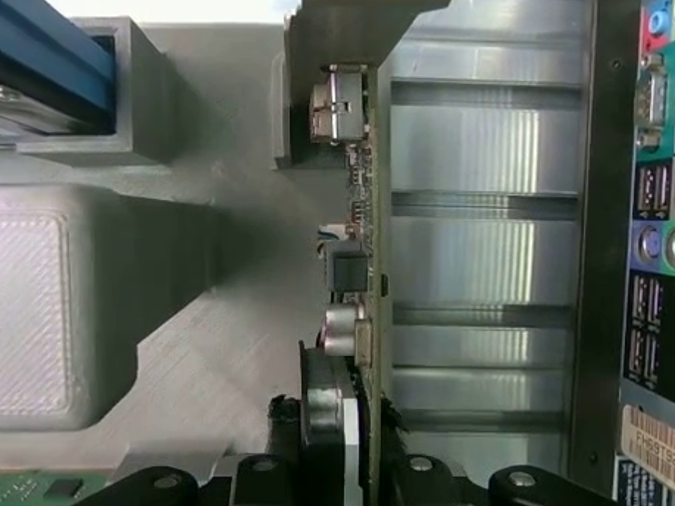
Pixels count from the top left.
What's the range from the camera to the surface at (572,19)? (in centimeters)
Approximately 20.8 centimeters
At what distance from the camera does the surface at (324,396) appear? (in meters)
Approximately 0.124 meters
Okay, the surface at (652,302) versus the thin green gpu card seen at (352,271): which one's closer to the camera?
The thin green gpu card seen at (352,271)
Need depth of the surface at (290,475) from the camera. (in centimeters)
Approximately 10.4 centimeters
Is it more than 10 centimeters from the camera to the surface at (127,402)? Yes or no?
Yes
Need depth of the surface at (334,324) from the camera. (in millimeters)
Approximately 131 millimeters
